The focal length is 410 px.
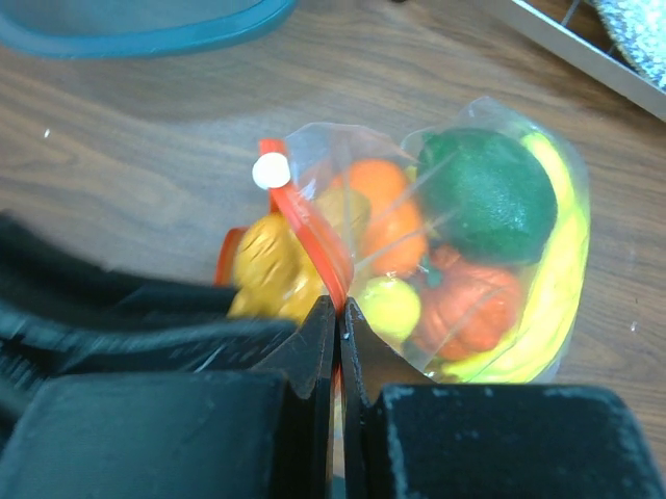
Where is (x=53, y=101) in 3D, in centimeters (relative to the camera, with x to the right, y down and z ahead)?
(-24.3, -13.0, 34.1)

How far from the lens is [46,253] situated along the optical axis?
5.81 inches

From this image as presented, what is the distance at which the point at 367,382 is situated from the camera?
0.07 m

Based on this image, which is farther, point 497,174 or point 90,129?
point 90,129

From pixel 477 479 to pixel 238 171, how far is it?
1.088 feet

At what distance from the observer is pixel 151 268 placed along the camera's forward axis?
0.35 m

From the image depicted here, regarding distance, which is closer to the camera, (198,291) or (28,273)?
(28,273)

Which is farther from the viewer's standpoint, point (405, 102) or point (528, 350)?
point (405, 102)

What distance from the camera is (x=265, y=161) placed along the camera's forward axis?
0.588 ft

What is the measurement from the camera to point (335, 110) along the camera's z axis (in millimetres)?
326

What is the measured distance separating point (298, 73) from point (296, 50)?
0.02 metres

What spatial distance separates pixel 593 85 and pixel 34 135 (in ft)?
1.50

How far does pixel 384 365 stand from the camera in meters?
0.09

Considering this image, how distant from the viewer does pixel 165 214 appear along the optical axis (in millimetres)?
342

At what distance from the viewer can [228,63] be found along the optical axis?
0.33m

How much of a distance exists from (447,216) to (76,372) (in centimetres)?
20.3

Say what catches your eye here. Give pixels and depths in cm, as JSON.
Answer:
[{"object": "orange-red zip strip", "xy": [306, 235], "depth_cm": 15.0}]

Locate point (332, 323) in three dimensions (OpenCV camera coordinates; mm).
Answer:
(-3, 19, 116)
